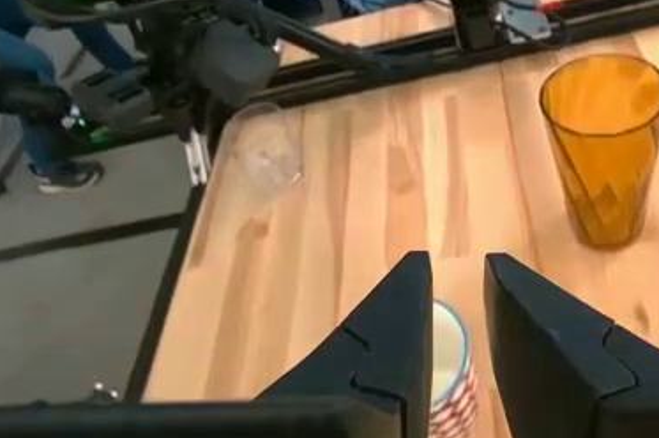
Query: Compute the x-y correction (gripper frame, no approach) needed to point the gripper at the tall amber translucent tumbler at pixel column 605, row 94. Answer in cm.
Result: You'd move 13.9 cm to the right and 4.3 cm down.
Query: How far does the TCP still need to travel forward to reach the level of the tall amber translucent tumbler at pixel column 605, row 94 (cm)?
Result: It's 35.7 cm.
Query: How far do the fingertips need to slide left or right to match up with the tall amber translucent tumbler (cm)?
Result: 13.9 cm to the right, more or less.
